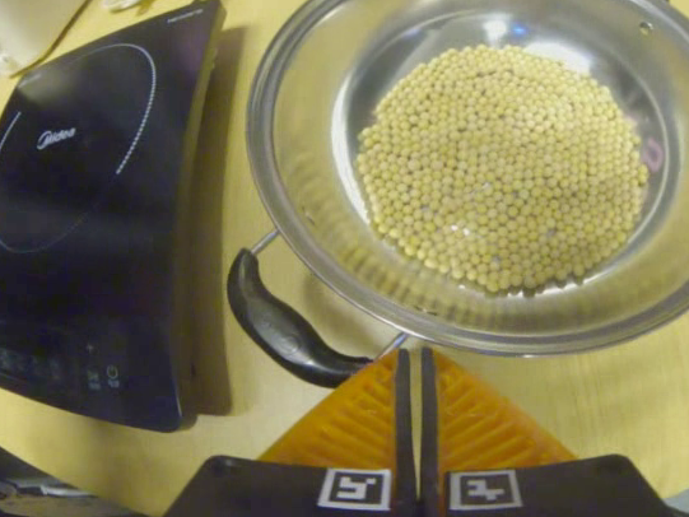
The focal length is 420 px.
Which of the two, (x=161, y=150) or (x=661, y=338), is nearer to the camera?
(x=661, y=338)

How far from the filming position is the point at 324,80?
0.223 metres

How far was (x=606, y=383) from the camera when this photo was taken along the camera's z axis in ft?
0.589

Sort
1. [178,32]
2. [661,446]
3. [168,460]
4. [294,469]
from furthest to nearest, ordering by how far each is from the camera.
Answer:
[178,32], [168,460], [661,446], [294,469]

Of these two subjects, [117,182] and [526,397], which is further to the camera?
[117,182]

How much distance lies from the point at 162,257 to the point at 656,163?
0.949ft

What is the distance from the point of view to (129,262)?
20.9cm

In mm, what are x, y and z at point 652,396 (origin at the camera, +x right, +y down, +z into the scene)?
(163, 99, 169)

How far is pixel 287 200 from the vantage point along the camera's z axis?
0.176 metres

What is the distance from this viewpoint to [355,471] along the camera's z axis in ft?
0.257

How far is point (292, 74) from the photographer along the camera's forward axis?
204 millimetres

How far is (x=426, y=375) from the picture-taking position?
13.1cm

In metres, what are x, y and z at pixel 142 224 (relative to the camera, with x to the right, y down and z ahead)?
(-0.117, -0.017, 0.214)

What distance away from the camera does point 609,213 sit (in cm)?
19.8

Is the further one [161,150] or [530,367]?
[161,150]

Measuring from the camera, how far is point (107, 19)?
381 millimetres

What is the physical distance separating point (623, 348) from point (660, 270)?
0.194 feet

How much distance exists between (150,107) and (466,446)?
0.902ft

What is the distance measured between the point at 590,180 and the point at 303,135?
17.1 cm

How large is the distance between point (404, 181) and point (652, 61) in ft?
0.605

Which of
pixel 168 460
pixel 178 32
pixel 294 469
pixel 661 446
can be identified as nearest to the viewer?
pixel 294 469

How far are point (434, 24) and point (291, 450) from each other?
0.916 feet

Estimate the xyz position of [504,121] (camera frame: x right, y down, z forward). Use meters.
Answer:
(0.099, -0.095, 0.226)
